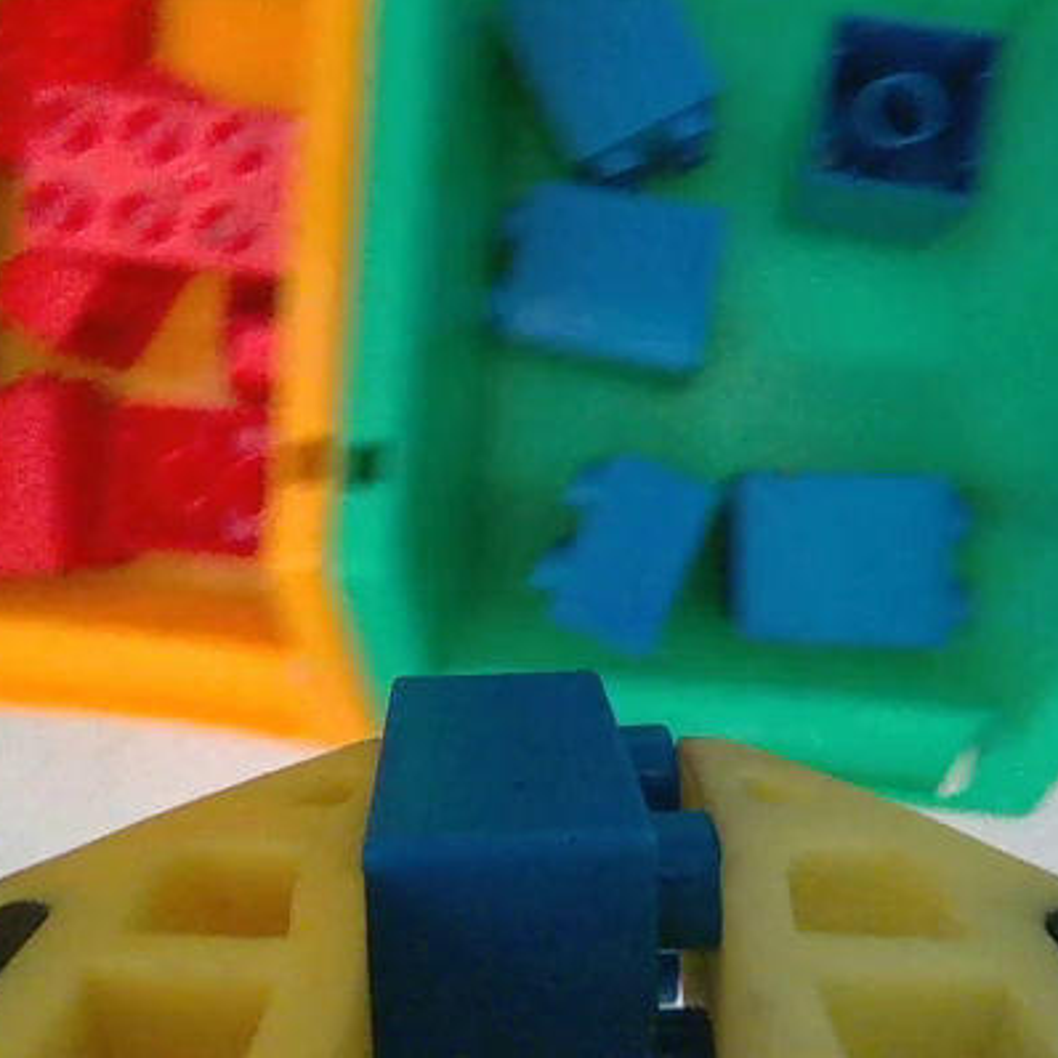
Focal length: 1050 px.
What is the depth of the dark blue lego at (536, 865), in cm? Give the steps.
Actual size ≈ 2.3 cm
Edge pixels: (365, 865), (719, 865)
Size in pixels = 719 - 365 = 354 px
Distance from the camera = focal length * actual size / size in pixels = 1050 * 2.3 / 354 = 6.8 cm
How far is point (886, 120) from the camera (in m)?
0.189
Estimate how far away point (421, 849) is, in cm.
6.7
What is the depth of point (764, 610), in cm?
19.0
